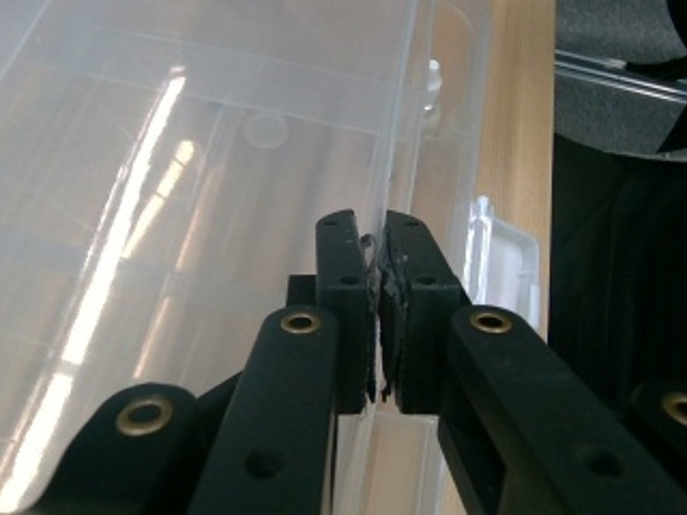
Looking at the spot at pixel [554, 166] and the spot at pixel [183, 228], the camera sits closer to the spot at pixel [183, 228].
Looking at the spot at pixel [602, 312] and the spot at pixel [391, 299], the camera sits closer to the spot at pixel [391, 299].
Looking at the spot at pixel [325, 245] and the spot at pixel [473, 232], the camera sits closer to the spot at pixel [325, 245].
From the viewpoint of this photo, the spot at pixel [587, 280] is thirty-two centimetres away.
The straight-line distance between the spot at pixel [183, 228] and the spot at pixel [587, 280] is twenty-seven centimetres.
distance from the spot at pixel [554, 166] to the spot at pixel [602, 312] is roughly seventeen centimetres
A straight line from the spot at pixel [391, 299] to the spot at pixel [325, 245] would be two centimetres long.
